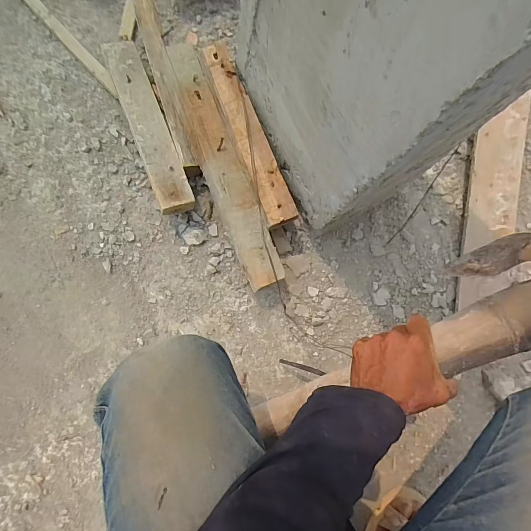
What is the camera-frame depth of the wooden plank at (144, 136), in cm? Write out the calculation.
Opposite edges: (116, 41), (181, 211)
True size parallel to the image plane ≈ 30.0 cm
Apparent size = sqrt((181 - 116)^2 + (211 - 41)^2) = 182 px
Focal length ≈ 340 px
Depth = focal length * true size / apparent size = 340 * 30.0 / 182 = 56.0 cm
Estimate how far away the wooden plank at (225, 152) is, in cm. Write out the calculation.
Opposite edges: (174, 45), (270, 285)
True size parallel to the image plane ≈ 41.4 cm
Apparent size = sqrt((270 - 174)^2 + (285 - 45)^2) = 258 px
Depth = focal length * true size / apparent size = 340 * 41.4 / 258 = 54.6 cm
